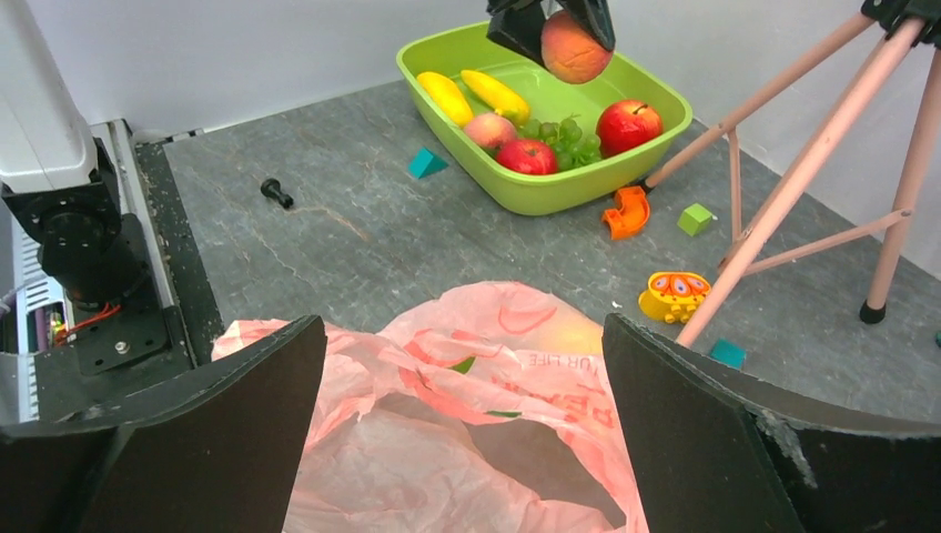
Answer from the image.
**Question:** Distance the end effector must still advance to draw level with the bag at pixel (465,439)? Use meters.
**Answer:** ~0.047 m.

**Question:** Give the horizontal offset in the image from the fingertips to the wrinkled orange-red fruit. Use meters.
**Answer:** Right by 0.098 m.

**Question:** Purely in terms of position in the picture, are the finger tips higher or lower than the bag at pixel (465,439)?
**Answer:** Higher.

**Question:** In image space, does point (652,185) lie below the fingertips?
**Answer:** No.

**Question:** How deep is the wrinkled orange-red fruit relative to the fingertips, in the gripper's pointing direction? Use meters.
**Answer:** ~0.334 m.

